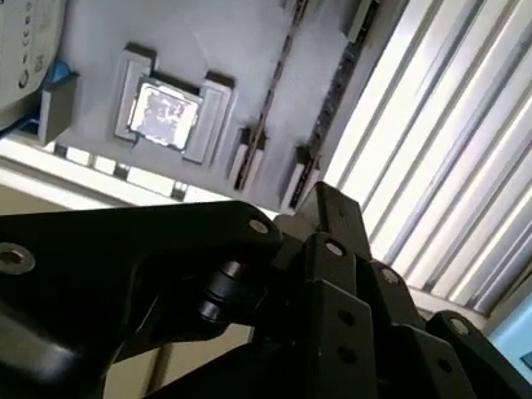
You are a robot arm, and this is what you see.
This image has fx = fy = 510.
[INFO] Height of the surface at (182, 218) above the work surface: 218 millimetres
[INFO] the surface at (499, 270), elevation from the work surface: 0 millimetres
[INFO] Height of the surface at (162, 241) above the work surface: 227 millimetres
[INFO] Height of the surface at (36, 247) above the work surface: 241 millimetres
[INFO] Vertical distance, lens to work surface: 307 millimetres
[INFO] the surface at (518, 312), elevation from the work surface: 40 millimetres
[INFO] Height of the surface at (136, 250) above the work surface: 232 millimetres
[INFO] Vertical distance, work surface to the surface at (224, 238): 219 millimetres
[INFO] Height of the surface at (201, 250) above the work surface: 225 millimetres
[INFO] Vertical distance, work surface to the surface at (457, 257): 0 millimetres
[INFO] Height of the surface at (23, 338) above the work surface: 256 millimetres
